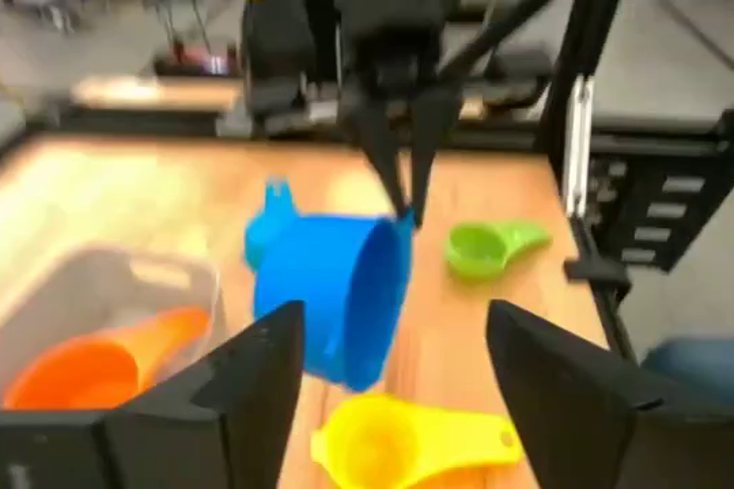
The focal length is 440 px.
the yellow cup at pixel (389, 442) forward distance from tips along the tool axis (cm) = 13.5
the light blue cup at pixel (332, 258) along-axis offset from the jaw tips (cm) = 6.7
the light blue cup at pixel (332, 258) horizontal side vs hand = left
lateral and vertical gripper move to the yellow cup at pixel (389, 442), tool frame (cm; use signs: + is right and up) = 1.2, -16.6
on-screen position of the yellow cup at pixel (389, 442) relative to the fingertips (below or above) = below
